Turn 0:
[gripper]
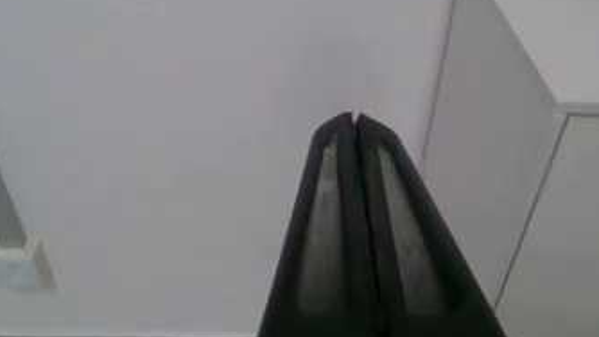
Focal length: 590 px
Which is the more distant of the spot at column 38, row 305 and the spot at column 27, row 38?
spot at column 38, row 305
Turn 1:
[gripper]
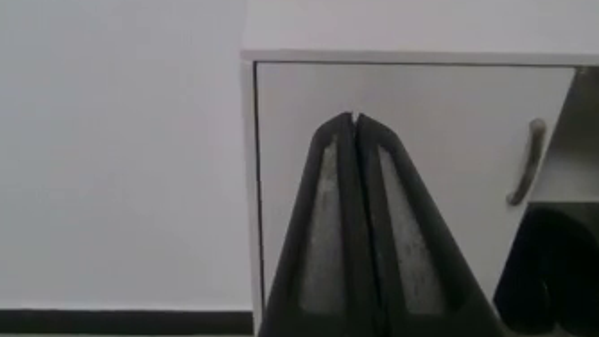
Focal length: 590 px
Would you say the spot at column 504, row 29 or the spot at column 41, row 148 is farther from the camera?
spot at column 41, row 148
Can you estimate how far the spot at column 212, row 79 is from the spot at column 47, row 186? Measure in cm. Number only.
30.9
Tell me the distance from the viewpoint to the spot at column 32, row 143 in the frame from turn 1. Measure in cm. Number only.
78.9
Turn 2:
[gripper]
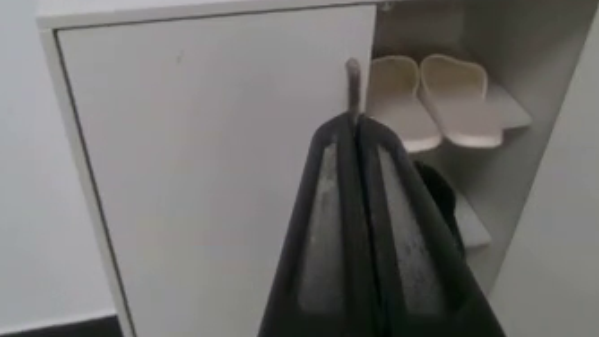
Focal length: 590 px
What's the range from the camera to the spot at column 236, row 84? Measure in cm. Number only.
44.6
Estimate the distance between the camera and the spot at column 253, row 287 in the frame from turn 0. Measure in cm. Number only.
88.4
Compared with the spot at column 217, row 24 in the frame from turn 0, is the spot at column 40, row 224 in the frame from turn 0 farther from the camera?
yes
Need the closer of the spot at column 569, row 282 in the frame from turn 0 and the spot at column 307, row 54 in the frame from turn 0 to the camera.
spot at column 569, row 282 in the frame from turn 0
